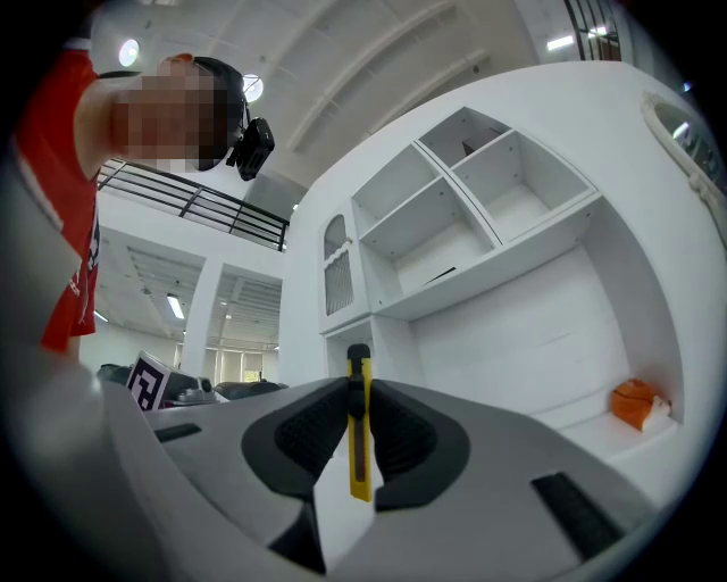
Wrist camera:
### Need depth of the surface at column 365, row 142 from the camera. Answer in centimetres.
Depth: 144.7 centimetres.

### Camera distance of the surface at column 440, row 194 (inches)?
About 20.2 inches from the camera.

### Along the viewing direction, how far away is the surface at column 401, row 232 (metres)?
About 0.660 metres.

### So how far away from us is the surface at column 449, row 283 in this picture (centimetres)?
Approximately 41.6 centimetres.

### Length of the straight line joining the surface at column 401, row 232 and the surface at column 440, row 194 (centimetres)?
The distance is about 20.5 centimetres.

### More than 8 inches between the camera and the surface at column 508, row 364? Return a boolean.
true

